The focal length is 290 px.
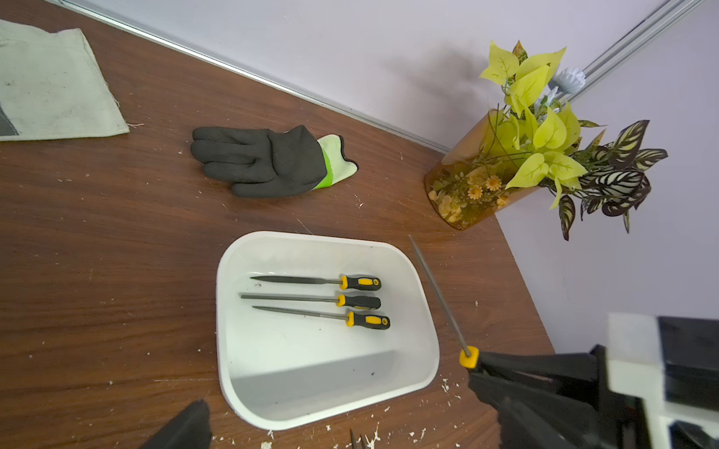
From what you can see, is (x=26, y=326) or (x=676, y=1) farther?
(x=676, y=1)

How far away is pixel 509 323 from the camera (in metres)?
0.576

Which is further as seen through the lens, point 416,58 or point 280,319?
point 416,58

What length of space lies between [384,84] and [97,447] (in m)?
0.607

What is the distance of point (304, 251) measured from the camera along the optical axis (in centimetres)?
33.0

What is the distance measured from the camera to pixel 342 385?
1.053 feet

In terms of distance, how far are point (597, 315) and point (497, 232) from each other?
0.245 m

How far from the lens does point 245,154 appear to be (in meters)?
0.372

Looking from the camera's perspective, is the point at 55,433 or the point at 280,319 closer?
the point at 55,433

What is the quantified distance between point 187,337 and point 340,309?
0.169 m

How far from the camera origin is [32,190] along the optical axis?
0.251 meters

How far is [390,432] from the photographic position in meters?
0.333

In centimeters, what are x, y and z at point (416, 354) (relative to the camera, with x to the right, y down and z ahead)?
(7.0, 14.9, 35.7)

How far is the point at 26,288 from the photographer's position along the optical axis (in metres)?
0.220

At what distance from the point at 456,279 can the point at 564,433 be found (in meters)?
0.361

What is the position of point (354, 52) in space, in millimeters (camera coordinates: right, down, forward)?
(-9, -274, 522)

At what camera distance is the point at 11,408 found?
0.613ft

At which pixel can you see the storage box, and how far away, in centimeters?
(324, 365), 32.2 centimeters
